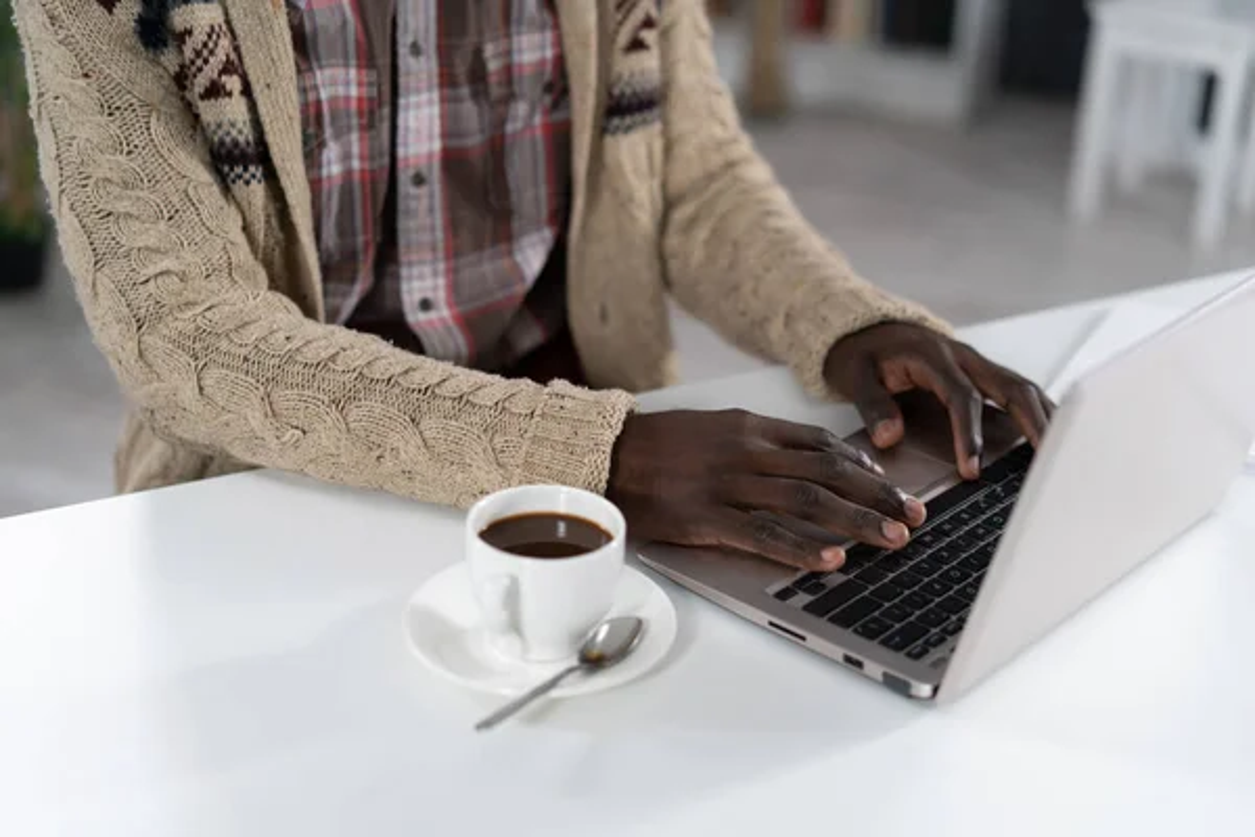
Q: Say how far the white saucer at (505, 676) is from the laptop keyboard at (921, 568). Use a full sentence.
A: Measured point to point, the white saucer at (505, 676) and the laptop keyboard at (921, 568) are 9.8 inches apart.
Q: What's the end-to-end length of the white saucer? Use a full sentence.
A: The overall length of the white saucer works out to 5.7 inches.
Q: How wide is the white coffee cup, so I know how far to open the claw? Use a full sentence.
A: For the white coffee cup, the width is 3.1 inches.
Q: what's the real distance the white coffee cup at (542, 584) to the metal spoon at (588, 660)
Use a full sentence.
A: The metal spoon at (588, 660) lies at a distance from the white coffee cup at (542, 584) of about 2.3 inches.
